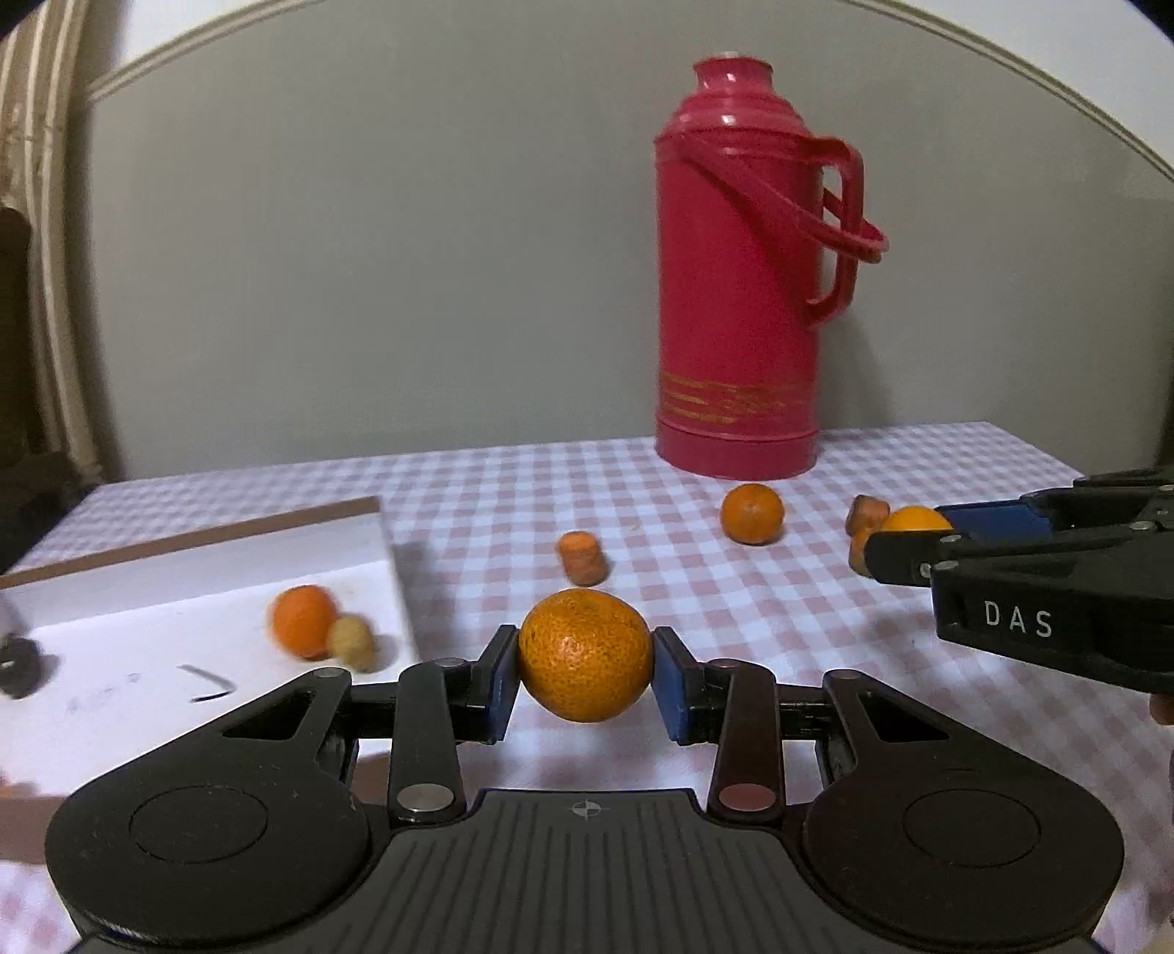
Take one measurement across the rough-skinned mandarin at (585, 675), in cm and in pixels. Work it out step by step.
Physical size ≈ 3.6 cm
Opposite edges: (585, 588), (585, 723)
Apparent size = 723 − 588 = 135 px
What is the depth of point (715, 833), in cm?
5.5
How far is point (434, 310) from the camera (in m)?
0.52
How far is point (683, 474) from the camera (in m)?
0.46
